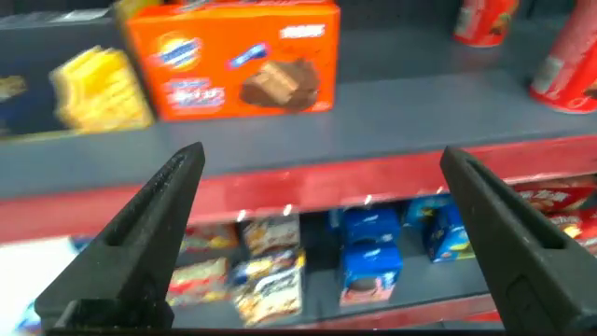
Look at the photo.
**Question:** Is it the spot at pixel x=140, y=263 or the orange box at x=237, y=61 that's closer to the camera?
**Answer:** the spot at pixel x=140, y=263

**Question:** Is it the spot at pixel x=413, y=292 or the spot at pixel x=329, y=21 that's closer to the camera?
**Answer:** the spot at pixel x=329, y=21

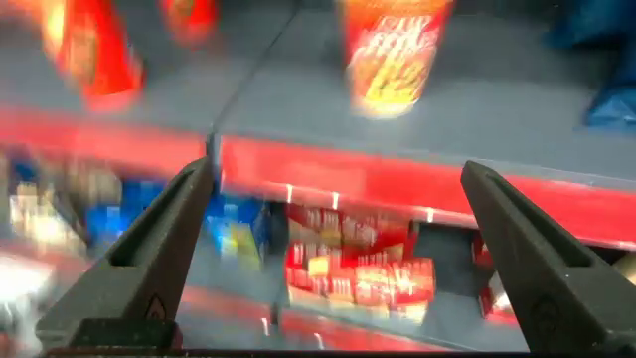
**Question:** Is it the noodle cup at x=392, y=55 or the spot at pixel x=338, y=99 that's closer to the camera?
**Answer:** the noodle cup at x=392, y=55

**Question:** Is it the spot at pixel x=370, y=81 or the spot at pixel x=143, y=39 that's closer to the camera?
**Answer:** the spot at pixel x=370, y=81

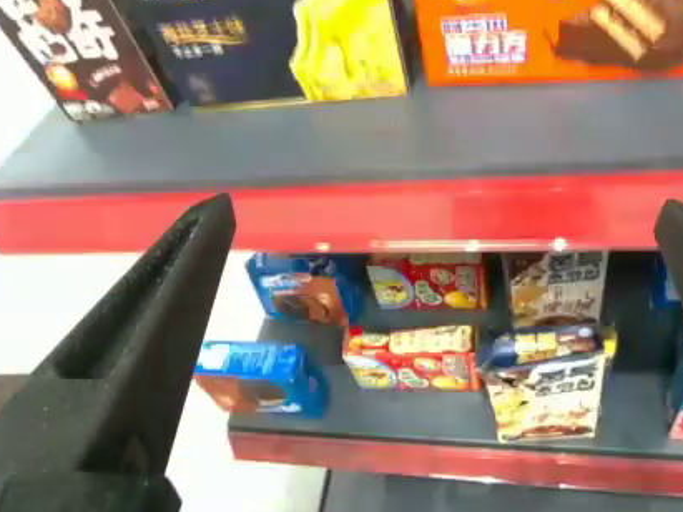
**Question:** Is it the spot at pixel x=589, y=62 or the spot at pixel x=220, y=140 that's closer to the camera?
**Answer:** the spot at pixel x=589, y=62

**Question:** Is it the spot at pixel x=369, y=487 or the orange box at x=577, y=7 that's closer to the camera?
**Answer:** the orange box at x=577, y=7

